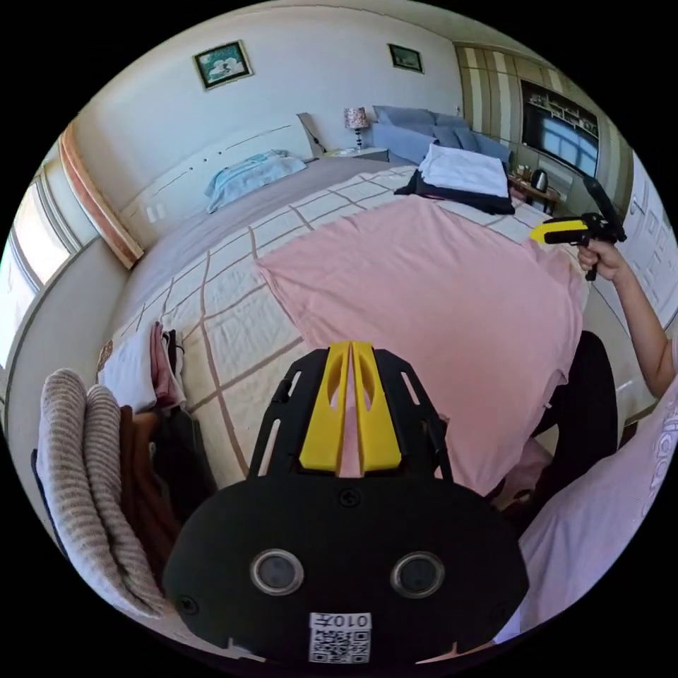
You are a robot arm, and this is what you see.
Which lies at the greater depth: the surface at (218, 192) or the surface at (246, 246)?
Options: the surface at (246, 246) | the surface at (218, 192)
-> the surface at (218, 192)
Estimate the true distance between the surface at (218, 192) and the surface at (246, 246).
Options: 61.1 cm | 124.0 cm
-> 124.0 cm
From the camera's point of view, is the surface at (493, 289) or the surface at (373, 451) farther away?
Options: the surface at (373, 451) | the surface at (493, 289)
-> the surface at (493, 289)
